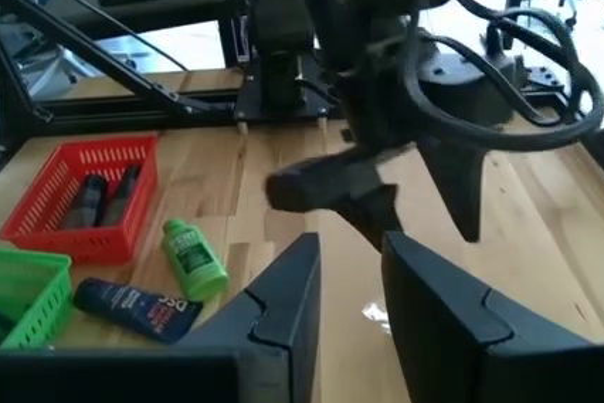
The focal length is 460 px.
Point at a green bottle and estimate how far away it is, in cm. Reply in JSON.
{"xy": [199, 270], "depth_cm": 39.7}
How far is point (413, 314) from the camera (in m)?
0.083
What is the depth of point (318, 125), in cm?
61.4
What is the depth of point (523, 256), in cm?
41.8
